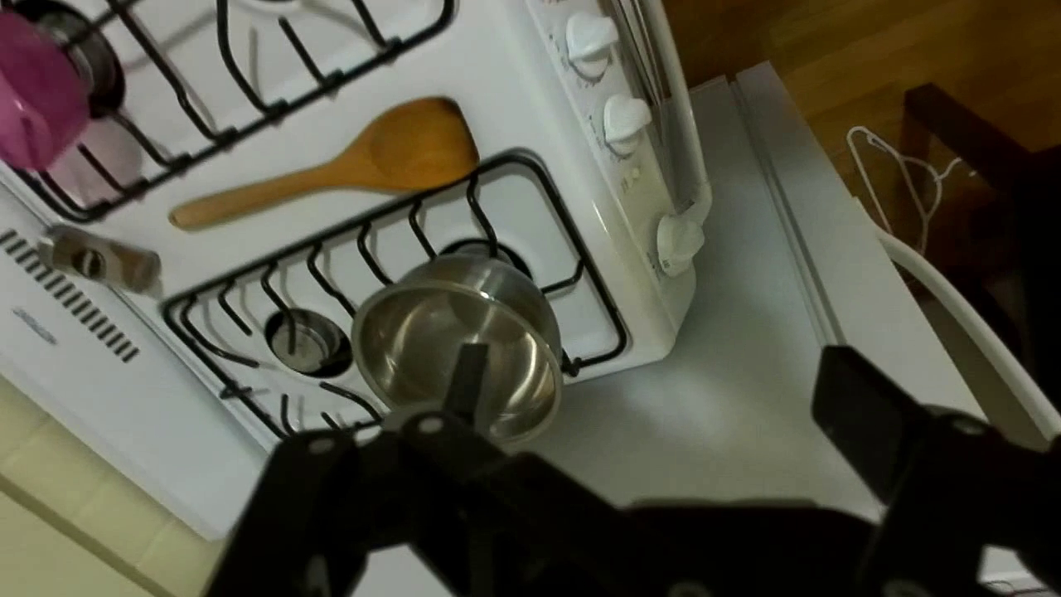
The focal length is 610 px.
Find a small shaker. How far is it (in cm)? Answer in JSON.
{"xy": [100, 257], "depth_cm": 58.2}
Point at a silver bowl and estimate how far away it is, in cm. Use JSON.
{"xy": [423, 336], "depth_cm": 54.2}
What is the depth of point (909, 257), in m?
0.61
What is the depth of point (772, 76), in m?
1.09
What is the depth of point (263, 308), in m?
0.63
